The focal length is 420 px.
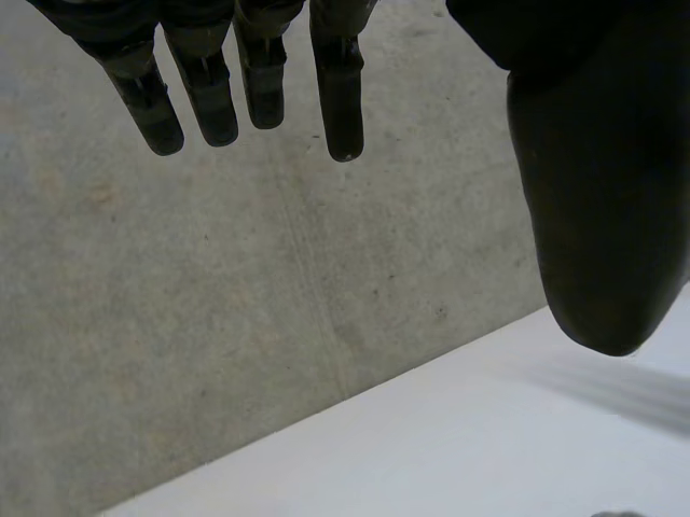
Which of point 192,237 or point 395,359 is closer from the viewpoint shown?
point 192,237

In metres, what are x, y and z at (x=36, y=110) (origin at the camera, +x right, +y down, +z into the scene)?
(-0.398, -0.195, 0.538)

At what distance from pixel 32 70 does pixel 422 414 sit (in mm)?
681

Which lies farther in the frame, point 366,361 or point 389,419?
point 366,361

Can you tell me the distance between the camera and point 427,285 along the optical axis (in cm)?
75.9

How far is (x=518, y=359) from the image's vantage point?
66.4cm

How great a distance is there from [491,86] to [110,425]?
2.802 ft

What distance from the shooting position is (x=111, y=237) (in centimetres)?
57.3

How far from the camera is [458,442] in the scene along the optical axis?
1.615ft

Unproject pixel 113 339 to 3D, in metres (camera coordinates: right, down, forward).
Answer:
(-0.318, 0.107, 0.575)

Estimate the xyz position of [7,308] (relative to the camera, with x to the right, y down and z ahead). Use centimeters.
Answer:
(-42.9, 5.9, 53.0)

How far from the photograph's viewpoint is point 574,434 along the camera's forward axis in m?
0.445

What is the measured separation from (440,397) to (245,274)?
1.118ft

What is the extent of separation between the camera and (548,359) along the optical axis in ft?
2.090

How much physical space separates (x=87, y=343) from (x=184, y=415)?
0.546 feet

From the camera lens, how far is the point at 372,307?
2.360 ft

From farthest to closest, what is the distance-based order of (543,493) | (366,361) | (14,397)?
(366,361) → (14,397) → (543,493)

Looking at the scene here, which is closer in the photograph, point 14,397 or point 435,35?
point 14,397

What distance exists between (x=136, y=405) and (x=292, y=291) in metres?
0.272

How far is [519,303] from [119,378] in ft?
2.331

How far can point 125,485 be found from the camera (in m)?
0.581

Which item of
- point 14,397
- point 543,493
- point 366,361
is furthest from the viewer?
point 366,361

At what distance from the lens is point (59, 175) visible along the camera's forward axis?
1.804 feet
